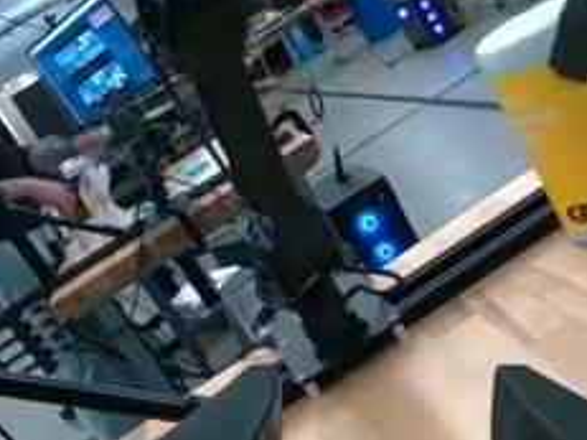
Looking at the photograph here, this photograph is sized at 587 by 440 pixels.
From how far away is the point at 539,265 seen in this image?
80.7 centimetres

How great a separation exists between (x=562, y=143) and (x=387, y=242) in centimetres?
207.4

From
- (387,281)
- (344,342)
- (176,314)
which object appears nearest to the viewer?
(344,342)

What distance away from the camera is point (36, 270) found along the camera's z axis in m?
2.187

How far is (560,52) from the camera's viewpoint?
41.4cm

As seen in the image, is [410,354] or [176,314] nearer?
[410,354]

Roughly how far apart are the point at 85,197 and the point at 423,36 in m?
4.262

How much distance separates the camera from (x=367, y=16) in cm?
634.6

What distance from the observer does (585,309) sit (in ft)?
2.263

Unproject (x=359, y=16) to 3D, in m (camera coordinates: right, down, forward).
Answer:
(0.510, -1.545, 6.366)

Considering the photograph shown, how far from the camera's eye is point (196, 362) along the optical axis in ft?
10.811

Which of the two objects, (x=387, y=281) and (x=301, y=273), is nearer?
(x=301, y=273)

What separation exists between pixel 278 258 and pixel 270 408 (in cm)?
70.5

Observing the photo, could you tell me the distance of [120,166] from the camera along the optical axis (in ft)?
7.523

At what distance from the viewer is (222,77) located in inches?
28.03

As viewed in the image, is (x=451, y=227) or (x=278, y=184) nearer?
(x=278, y=184)

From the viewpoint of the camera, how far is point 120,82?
3481mm

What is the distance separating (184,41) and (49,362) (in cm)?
165.7

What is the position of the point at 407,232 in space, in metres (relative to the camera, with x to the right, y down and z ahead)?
(0.400, 0.046, 2.871)

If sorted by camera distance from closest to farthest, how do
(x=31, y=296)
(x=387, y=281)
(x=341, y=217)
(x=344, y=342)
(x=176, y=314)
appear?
(x=344, y=342), (x=387, y=281), (x=31, y=296), (x=341, y=217), (x=176, y=314)

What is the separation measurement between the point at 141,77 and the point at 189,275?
2.830 ft

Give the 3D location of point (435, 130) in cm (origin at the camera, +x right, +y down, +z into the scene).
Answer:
(81.7, -50.5, 473.0)

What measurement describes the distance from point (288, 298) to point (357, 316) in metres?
0.073
